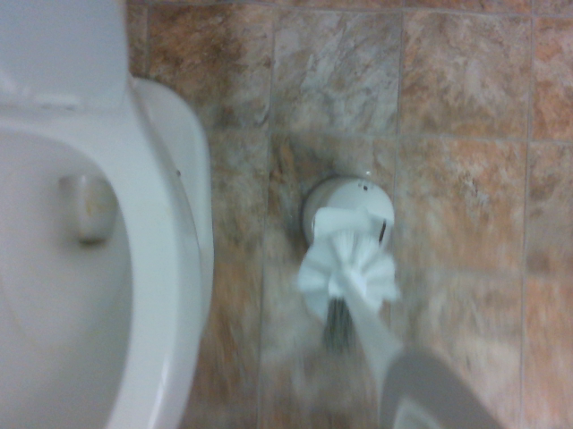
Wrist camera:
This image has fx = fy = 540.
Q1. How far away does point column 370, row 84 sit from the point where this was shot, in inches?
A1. 32.3 in or so.

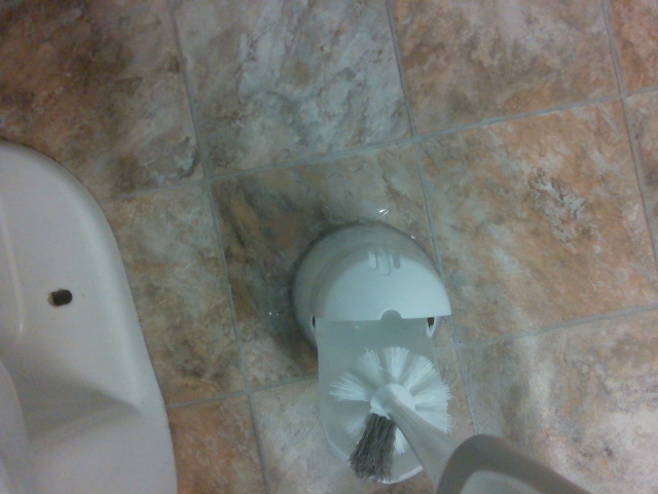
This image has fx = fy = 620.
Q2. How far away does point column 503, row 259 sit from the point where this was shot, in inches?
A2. 22.1 in or so.

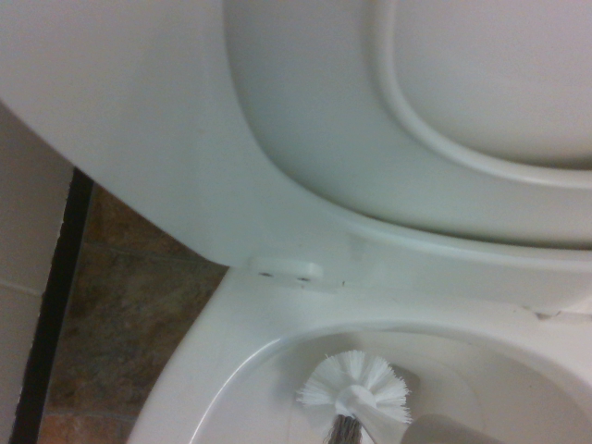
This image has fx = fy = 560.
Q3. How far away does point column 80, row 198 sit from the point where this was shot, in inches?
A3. 22.2 in or so.

